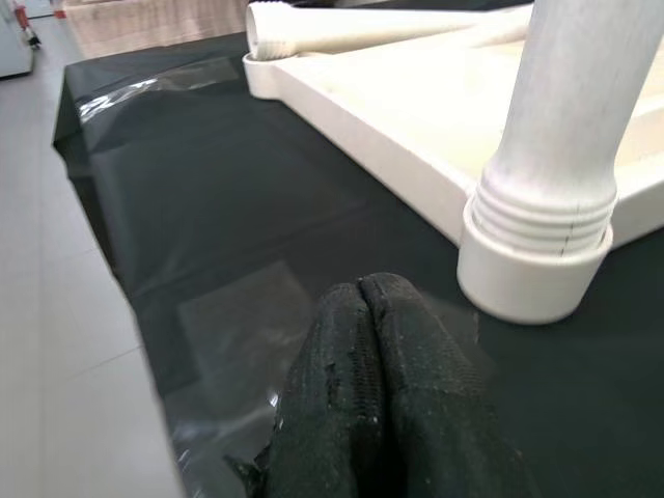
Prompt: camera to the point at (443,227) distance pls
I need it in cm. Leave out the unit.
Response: 22.9

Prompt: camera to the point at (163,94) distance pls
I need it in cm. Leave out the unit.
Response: 42.5

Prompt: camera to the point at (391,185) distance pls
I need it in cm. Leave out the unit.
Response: 26.5

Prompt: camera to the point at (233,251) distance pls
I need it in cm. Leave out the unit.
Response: 23.4

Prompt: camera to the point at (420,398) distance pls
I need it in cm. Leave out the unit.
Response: 6.2

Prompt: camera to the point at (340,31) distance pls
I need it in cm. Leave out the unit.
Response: 40.5

